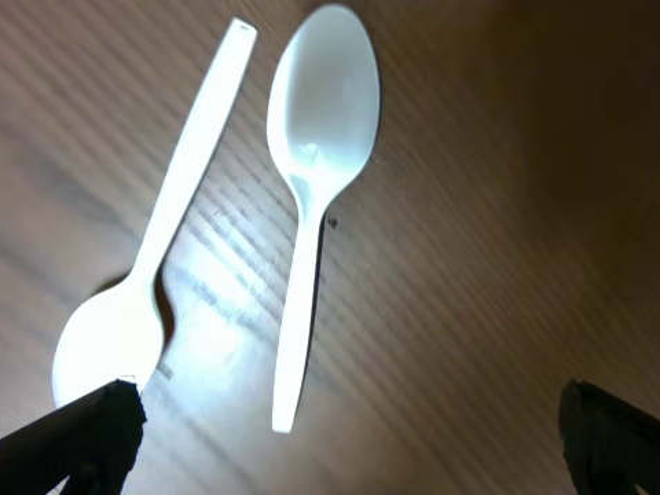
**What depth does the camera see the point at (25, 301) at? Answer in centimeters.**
18.5 centimeters

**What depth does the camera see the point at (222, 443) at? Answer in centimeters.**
20.6 centimeters

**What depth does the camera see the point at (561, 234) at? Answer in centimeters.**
16.6 centimeters

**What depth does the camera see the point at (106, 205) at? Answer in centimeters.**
16.9 centimeters

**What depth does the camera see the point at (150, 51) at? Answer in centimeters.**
15.0 centimeters

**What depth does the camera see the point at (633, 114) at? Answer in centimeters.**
15.0 centimeters

